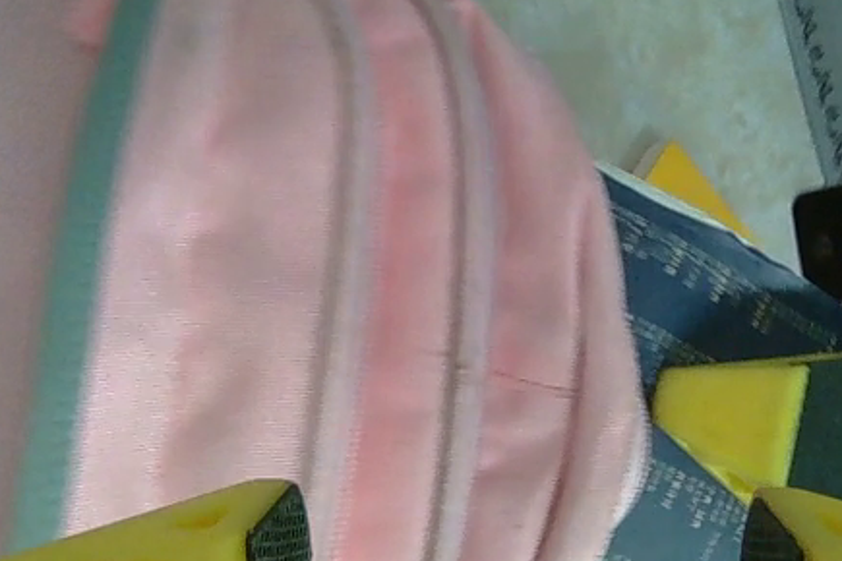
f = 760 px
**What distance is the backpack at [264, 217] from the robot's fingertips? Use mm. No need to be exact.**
106

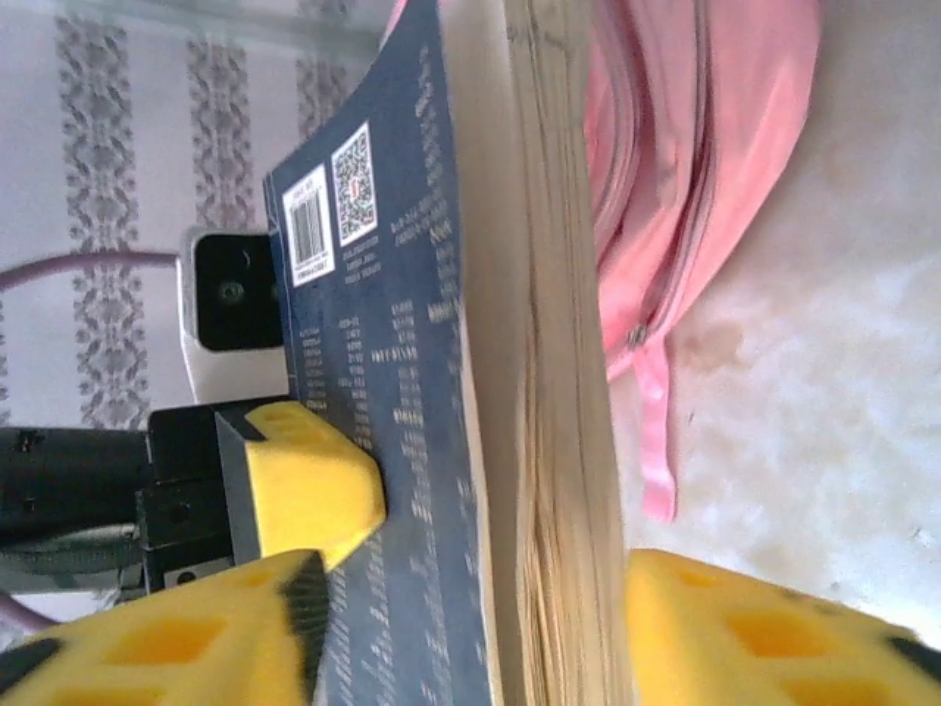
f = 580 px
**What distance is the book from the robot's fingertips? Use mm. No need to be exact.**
67

